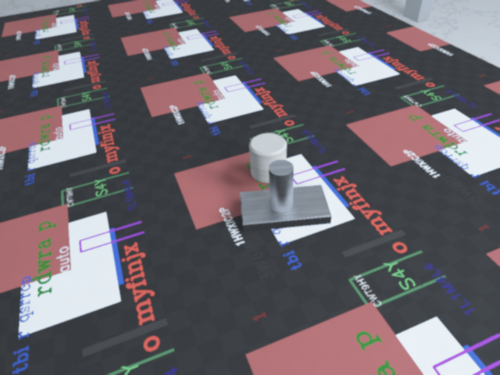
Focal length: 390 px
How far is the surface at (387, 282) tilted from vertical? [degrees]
90°
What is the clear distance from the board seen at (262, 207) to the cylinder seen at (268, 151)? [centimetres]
1.4 centimeters
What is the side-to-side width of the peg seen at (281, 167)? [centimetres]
1.7 centimeters
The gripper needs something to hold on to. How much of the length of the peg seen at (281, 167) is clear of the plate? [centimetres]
3.5 centimeters
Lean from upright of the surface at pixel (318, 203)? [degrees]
90°
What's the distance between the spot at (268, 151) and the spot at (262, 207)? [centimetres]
4.4 centimeters
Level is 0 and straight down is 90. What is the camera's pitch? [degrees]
42°
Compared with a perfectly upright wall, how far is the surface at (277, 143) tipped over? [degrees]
90°
